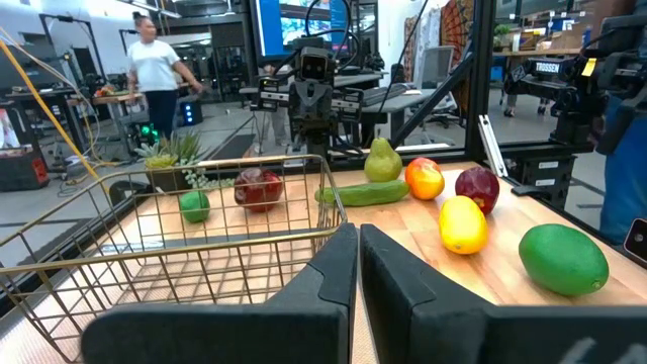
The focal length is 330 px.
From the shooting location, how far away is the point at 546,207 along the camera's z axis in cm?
51.5

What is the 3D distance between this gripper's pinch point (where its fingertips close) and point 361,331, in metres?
0.230

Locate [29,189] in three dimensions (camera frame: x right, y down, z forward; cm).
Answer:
(-319.7, 4.8, 349.1)

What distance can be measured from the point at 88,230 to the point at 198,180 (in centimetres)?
22.1

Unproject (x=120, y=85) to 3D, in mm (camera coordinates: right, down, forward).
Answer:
(-3059, -1486, 4830)

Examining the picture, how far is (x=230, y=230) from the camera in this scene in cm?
51.9

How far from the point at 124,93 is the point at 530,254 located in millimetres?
5247

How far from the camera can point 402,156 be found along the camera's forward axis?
775mm

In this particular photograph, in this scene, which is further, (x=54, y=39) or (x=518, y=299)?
(x=54, y=39)

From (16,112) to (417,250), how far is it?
4.688 metres

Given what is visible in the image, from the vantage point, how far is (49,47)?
147.26 inches

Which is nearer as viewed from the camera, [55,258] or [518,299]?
[518,299]

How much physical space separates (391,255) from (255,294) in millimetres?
317

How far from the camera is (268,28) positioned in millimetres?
1358

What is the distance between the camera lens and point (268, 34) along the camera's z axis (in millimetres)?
1362

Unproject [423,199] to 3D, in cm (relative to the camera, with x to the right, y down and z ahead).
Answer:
(17.1, 2.6, 57.6)

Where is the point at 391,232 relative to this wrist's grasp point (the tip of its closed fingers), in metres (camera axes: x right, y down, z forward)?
(0.086, 0.049, 0.370)

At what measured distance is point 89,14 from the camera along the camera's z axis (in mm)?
4546

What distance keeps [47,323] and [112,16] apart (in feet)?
19.555

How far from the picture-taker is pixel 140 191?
0.669 m

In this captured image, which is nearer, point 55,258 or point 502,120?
point 55,258

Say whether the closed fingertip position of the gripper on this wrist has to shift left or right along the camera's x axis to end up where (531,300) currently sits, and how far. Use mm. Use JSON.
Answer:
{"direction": "right", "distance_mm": 196}

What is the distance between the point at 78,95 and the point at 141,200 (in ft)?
13.396

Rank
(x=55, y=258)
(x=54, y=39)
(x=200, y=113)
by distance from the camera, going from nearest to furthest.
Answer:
1. (x=55, y=258)
2. (x=54, y=39)
3. (x=200, y=113)

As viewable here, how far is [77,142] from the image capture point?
13.329 feet

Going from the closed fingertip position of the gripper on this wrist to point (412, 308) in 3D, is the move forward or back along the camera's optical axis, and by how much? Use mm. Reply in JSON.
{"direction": "back", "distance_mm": 51}

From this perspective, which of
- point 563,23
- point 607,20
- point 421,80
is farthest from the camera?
point 563,23
